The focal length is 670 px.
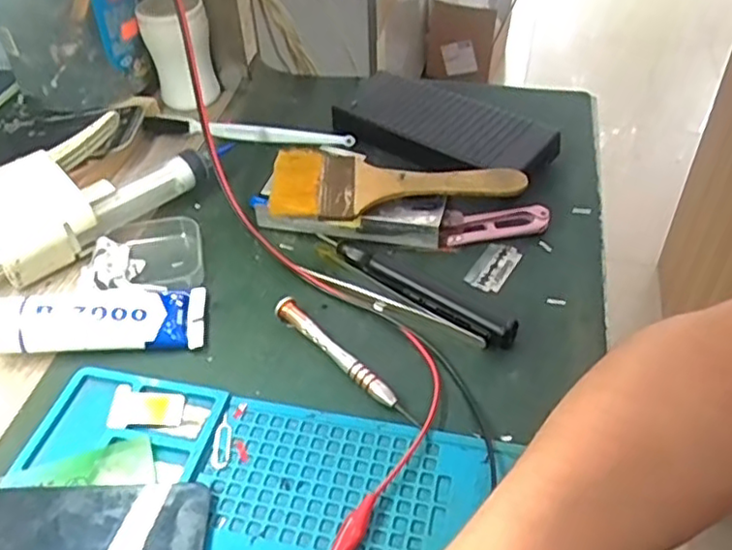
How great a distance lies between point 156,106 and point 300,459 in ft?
1.189

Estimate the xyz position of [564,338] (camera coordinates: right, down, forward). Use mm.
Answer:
(112, 36, 378)

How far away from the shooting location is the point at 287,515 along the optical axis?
307mm

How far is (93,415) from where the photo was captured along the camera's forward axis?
1.140 feet

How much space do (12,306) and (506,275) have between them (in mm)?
288

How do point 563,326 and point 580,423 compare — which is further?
point 563,326

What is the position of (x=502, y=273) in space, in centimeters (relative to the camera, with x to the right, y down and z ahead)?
(8.4, -0.1, 41.6)

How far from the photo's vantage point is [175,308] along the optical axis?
1.284ft

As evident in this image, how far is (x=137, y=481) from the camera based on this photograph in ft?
1.045

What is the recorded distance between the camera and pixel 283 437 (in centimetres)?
33.7

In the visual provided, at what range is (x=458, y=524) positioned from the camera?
11.76 inches

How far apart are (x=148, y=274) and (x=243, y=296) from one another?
64mm

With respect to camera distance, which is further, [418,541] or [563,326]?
[563,326]

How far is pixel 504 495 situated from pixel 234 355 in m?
0.194

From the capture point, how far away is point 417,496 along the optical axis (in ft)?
1.019

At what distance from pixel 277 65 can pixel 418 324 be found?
1.121ft

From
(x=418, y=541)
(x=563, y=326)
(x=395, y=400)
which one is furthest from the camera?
(x=563, y=326)

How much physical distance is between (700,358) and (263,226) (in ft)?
0.931

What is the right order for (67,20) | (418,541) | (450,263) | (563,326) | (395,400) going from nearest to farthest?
(418,541)
(395,400)
(563,326)
(450,263)
(67,20)

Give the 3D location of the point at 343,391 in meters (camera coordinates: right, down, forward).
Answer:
(-0.012, 0.061, 0.354)

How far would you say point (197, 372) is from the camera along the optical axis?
370mm

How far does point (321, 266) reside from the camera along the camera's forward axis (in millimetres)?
426

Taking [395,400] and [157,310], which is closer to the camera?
[395,400]
